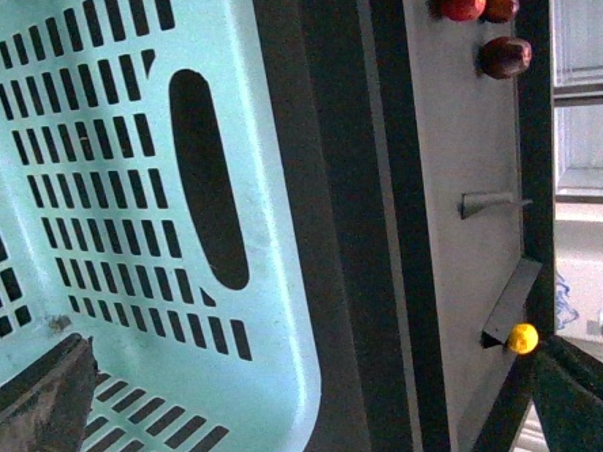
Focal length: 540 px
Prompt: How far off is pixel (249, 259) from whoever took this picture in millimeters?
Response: 259 millimeters

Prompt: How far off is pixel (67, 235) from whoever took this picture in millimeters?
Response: 319 millimeters

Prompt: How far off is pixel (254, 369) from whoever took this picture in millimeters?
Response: 285 millimeters

